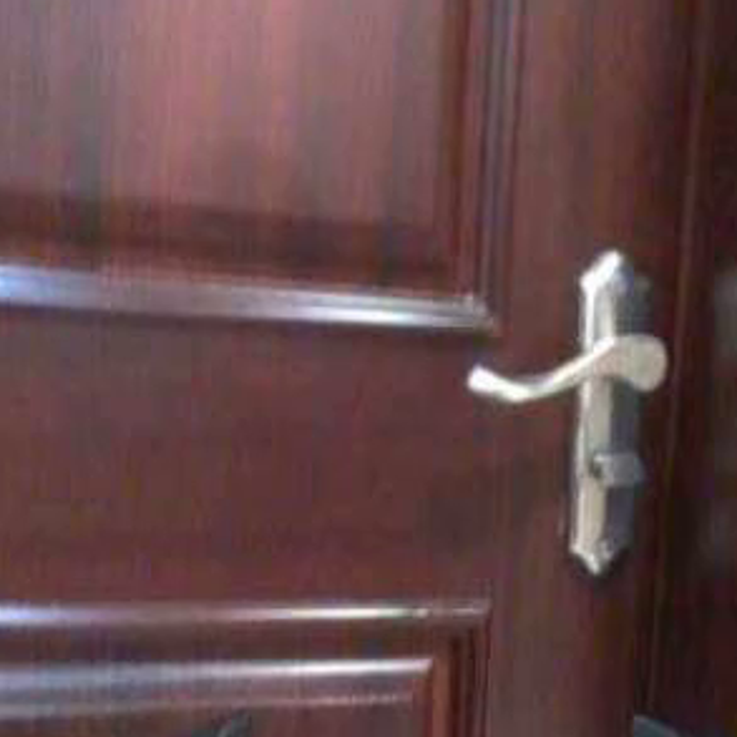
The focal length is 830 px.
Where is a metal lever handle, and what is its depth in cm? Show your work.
Pixel: (630, 358)
Edge pixels: (468, 380), (665, 360)
Apparent span = sqrt((665 - 468)**2 + (380 - 360)**2) = 198 px
Physical span ~ 11.2 cm
Depth = focal length * physical span / apparent span = 830 * 11.2 / 198 = 46.9 cm
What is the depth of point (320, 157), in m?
0.441
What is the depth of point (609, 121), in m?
0.472
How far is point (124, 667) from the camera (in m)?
0.441
